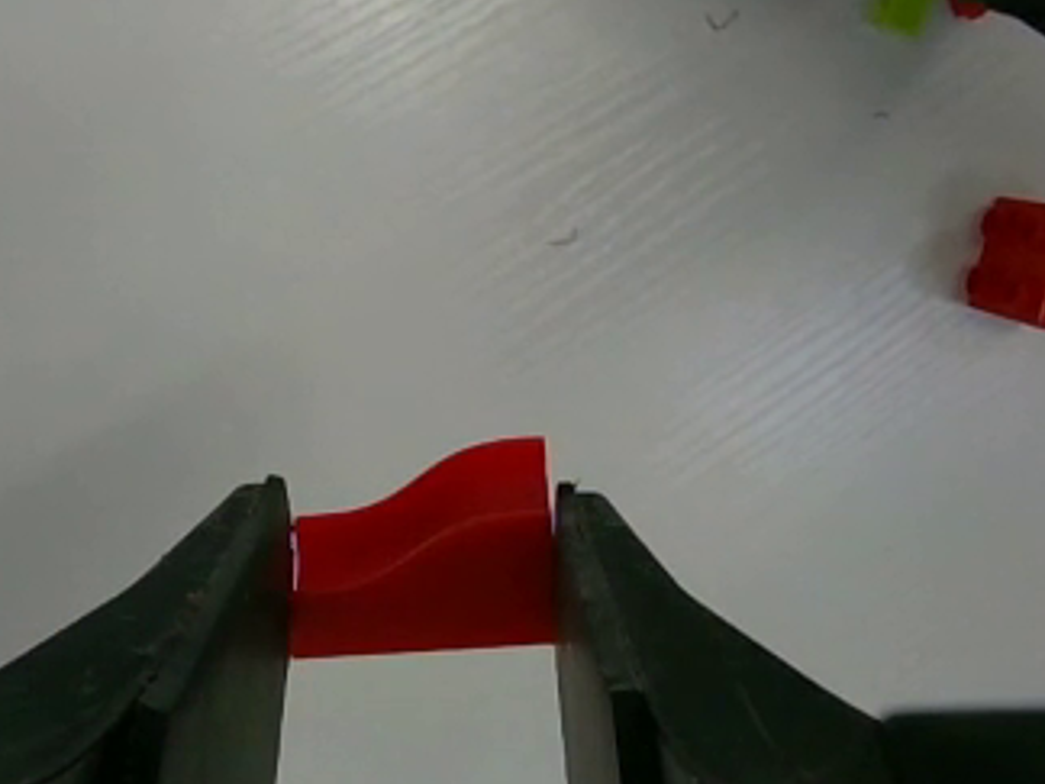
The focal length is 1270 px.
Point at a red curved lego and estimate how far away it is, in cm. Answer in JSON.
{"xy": [443, 566], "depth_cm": 14.5}
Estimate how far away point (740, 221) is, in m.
0.331
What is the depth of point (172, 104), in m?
0.298
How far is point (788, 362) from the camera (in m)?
0.341
